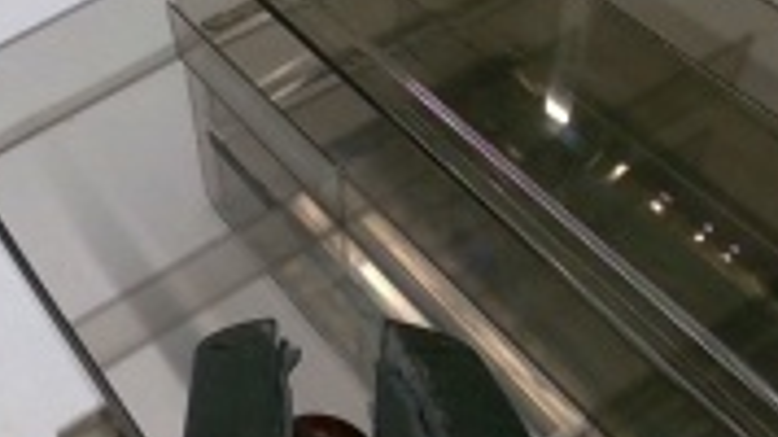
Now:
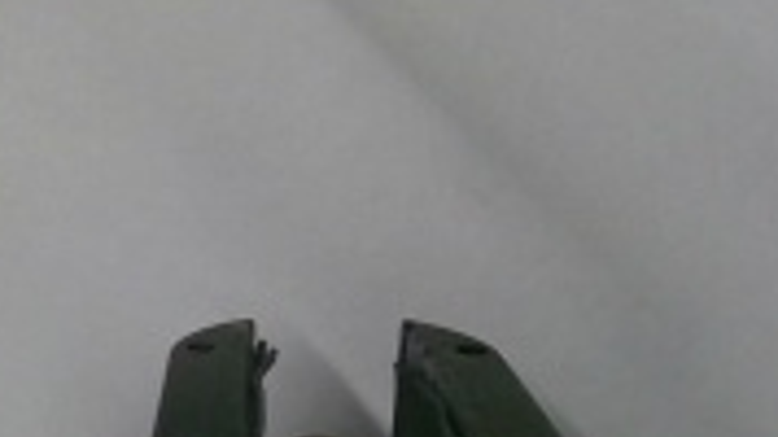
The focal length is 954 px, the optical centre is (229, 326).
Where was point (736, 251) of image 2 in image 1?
out of view
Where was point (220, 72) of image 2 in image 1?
out of view
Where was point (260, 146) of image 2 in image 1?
out of view
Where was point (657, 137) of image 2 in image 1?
out of view
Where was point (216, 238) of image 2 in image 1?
out of view
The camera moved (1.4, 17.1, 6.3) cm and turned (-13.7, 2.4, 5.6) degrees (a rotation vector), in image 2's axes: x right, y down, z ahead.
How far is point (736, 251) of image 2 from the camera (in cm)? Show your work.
Same point in image 1: out of view, so can't triangulate
Depth ≈ 12.2 cm
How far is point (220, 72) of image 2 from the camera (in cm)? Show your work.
Same point in image 1: out of view, so can't triangulate
Depth ≈ 13.9 cm
